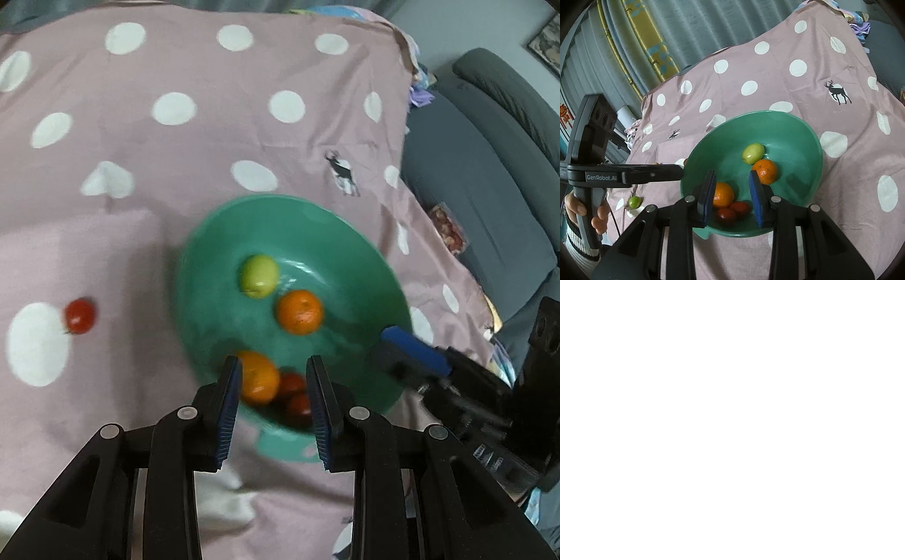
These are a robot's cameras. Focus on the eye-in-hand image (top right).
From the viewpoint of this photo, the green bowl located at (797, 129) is 18.7 cm away.
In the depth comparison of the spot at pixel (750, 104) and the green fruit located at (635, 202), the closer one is the green fruit located at (635, 202).
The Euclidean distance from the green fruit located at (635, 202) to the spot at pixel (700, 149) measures 28.1 cm.
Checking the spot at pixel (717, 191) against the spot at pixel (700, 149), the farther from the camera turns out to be the spot at pixel (700, 149).
